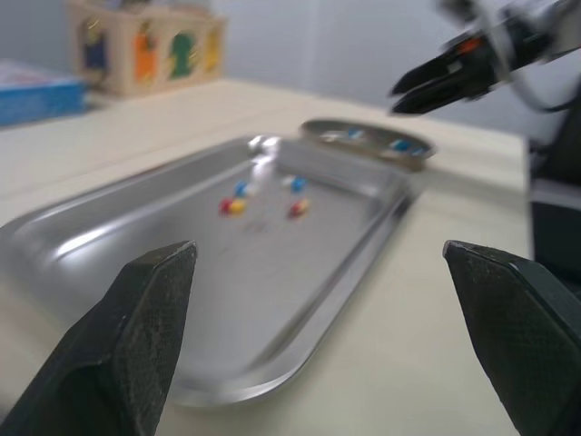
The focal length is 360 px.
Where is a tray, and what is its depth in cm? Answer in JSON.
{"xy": [354, 136], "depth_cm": 50.7}
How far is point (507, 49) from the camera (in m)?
0.332
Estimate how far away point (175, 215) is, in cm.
29.5
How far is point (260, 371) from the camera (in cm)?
14.8
